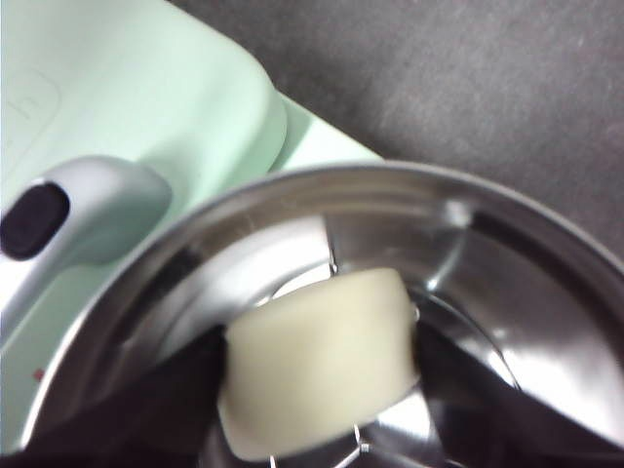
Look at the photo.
### In the gripper's frame, what is the left/right and up/down move toward the steel pot at pixel (516, 284)?
4.6 cm right / 2.2 cm up

### Is the smooth cream bun at pixel (318, 356) positioned less than 3.8 cm from the arm's fingertips? (yes/no)
yes

### Range to the steel pot at pixel (516, 284)?
10.6 cm

